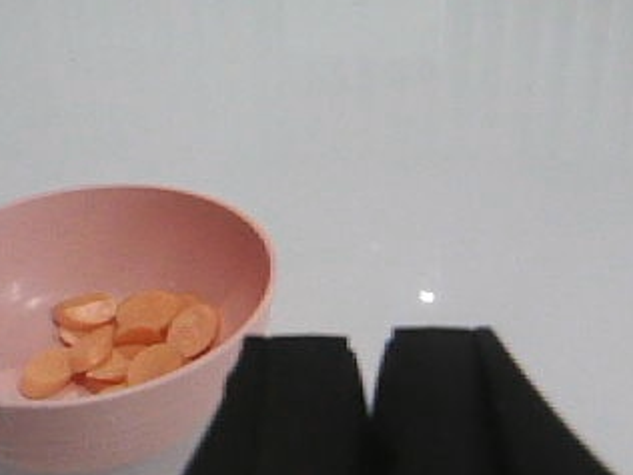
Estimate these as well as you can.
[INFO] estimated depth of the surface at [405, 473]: 8.7 cm
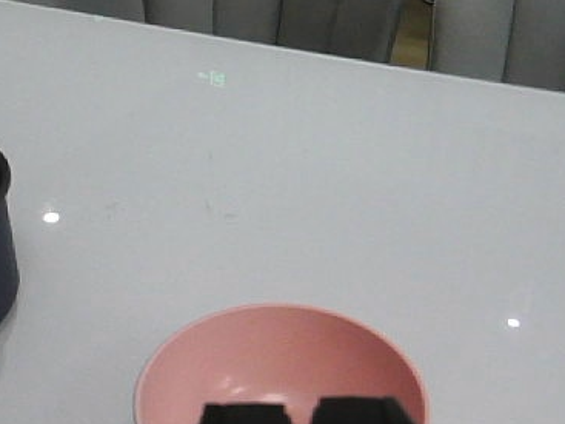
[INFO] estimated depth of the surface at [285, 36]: 139.0 cm
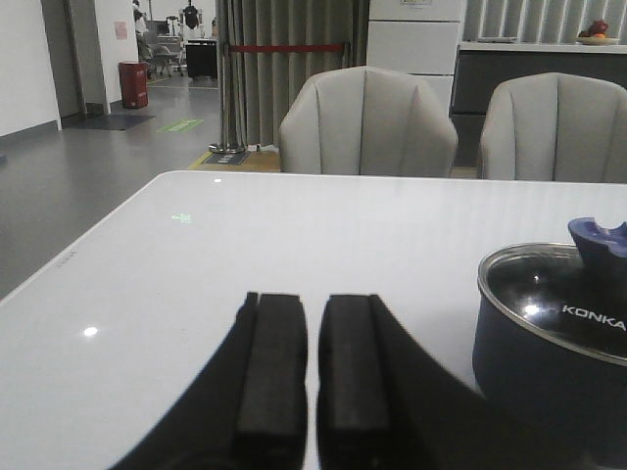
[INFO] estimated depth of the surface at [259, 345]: 9.0 cm
